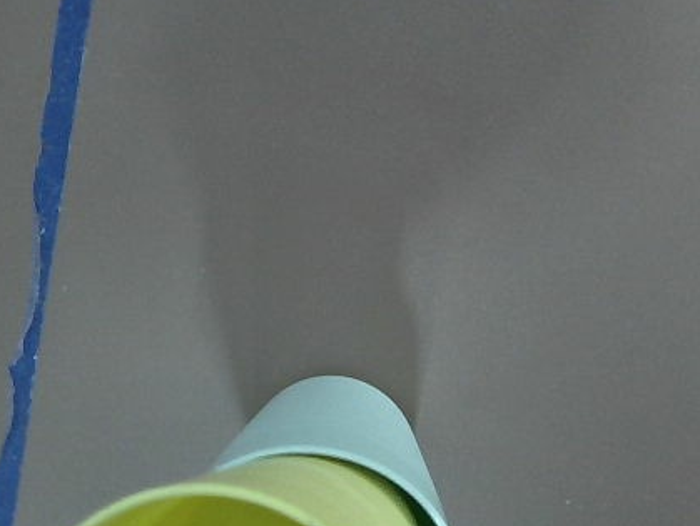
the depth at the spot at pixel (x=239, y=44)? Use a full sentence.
The depth at the spot at pixel (x=239, y=44) is 244 millimetres.
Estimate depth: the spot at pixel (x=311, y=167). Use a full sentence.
The spot at pixel (x=311, y=167) has a depth from the camera of 255 millimetres.
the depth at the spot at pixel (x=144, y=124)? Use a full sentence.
Looking through the camera, the spot at pixel (x=144, y=124) is about 251 millimetres away.
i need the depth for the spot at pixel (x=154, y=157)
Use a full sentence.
The camera is separated from the spot at pixel (x=154, y=157) by 254 millimetres.
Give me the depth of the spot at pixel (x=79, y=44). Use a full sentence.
From the lens, the spot at pixel (x=79, y=44) is about 244 millimetres away.
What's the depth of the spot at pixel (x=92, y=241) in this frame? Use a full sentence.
The picture puts the spot at pixel (x=92, y=241) at a depth of 262 millimetres.
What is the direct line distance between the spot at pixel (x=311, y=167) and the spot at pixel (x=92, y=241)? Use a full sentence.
The distance of the spot at pixel (x=311, y=167) from the spot at pixel (x=92, y=241) is about 79 millimetres.
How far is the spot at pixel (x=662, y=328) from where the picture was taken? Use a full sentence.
The spot at pixel (x=662, y=328) appears at a camera distance of 270 millimetres.
